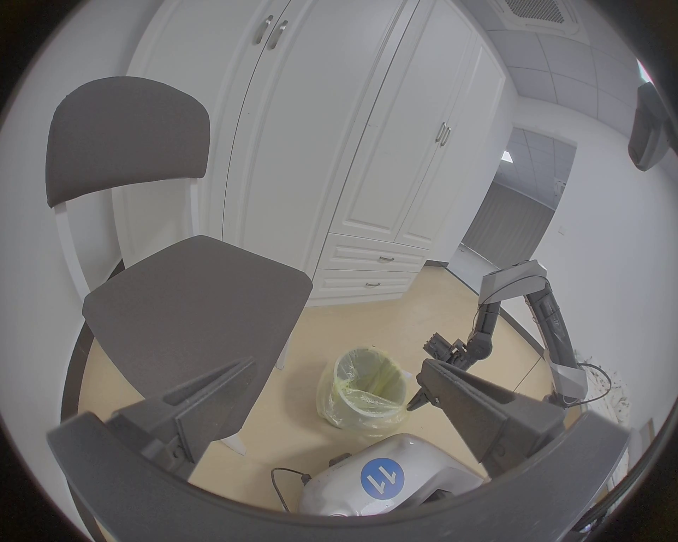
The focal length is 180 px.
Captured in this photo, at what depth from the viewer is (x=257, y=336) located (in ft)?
0.843

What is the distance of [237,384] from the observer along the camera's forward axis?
71 mm

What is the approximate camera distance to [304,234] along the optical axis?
705mm

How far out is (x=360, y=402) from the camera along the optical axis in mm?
418

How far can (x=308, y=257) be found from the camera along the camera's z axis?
779mm

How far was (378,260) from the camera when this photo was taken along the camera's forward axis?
3.233 feet

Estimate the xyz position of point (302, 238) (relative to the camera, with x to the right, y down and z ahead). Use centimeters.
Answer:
(-14.5, -13.3, 71.2)

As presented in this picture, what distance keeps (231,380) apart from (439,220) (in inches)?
48.05

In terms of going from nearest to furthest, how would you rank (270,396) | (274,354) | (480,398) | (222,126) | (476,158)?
1. (480,398)
2. (274,354)
3. (222,126)
4. (270,396)
5. (476,158)

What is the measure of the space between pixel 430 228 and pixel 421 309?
0.659 meters

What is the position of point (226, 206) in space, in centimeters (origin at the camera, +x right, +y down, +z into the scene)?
(-36.2, -20.8, 51.4)

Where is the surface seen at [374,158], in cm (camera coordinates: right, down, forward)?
(13.7, -43.5, 62.7)

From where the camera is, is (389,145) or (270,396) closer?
(270,396)

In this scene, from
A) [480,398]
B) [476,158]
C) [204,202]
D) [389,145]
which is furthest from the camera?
[476,158]

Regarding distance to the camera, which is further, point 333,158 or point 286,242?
point 286,242

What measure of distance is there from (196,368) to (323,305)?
85.5 cm

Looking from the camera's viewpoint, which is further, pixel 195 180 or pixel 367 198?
pixel 367 198

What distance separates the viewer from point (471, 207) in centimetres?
206.6

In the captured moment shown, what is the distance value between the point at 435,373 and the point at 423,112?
3.008ft

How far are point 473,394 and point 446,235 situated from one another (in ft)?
8.368

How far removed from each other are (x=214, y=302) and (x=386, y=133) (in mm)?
760

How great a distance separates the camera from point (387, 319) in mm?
1128

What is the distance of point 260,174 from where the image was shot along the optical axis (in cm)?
50.5
